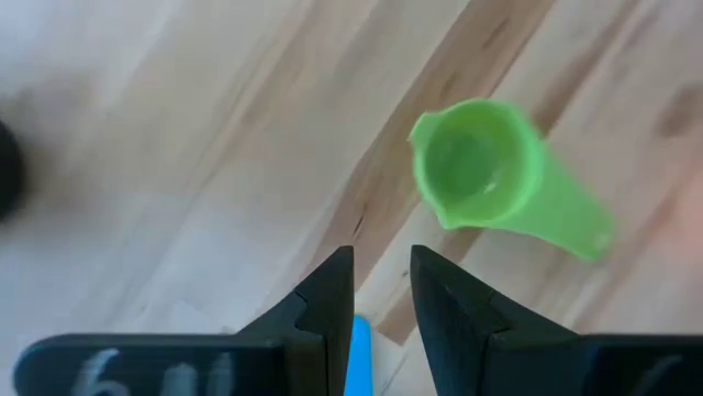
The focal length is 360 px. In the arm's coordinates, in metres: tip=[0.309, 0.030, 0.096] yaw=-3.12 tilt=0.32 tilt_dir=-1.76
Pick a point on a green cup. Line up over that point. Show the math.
Green cup: at (494, 182)
Going straight down, the gripper lands at: (358, 227)
Gap right in the image ~ 0.080 m
Gap up in the image ~ 0.027 m
Image right, in the arm's axes = (cos(yaw), sin(yaw)) = (cos(-3.12), sin(-3.12)) = (-1.000, -0.022)
Image up, in the arm's axes = (-sin(yaw), cos(yaw)) = (0.022, -1.000)
Move = gap right * image right + gap up * image up = 0.080 * (-1.000, -0.022) + 0.027 * (0.022, -1.000) = (-0.079, -0.029) m
Goal = tip + move = (0.309, 0.030) + (-0.079, -0.029) = (0.230, 0.001) m
Distance to move = sqrt((-0.079)**2 + (-0.029)**2) = 0.084 m
Lined up before the move (within 0.02 m)? 0.084 >= 0.02, so no
